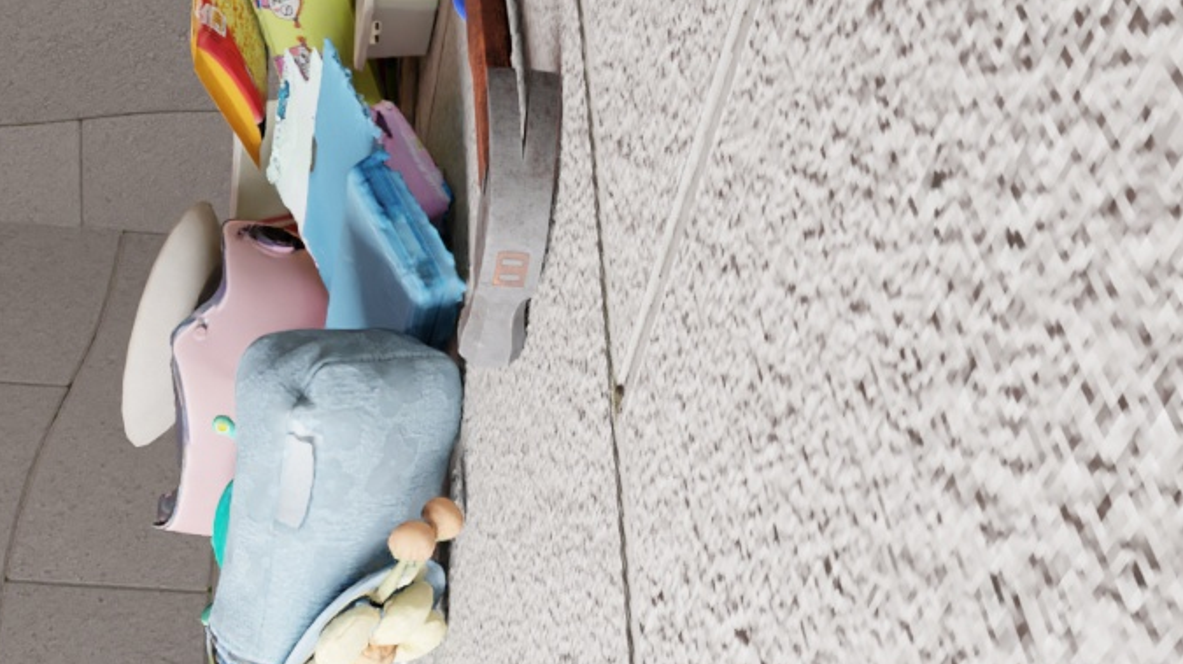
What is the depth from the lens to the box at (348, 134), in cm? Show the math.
Edge pixels: (324, 45), (428, 221)
Real span across the line of sight ≈ 13.0 cm
Span in the image = √((428 - 324)² + (221 - 45)²) = 204 px
Focal length ≈ 1610 px
Depth = focal length · real span / span in the image = 1610 · 13.0 / 204 = 102.6 cm
